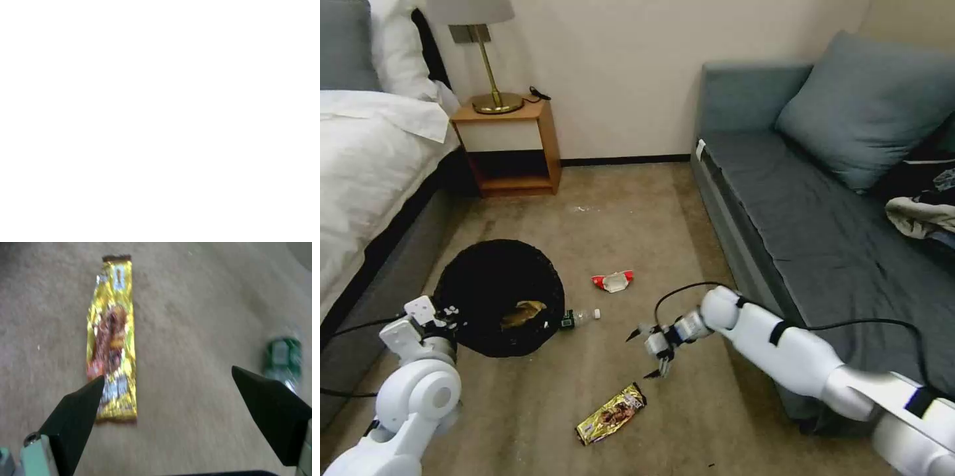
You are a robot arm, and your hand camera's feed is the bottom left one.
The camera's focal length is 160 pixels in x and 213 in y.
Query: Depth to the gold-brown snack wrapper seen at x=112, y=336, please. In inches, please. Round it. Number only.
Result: 10
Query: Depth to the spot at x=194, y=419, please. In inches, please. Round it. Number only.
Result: 11
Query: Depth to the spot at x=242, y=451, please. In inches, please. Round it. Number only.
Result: 11
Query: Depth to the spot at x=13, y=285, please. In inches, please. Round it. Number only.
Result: 9
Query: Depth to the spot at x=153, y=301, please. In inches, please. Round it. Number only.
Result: 12
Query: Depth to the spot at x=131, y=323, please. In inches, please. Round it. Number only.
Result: 10
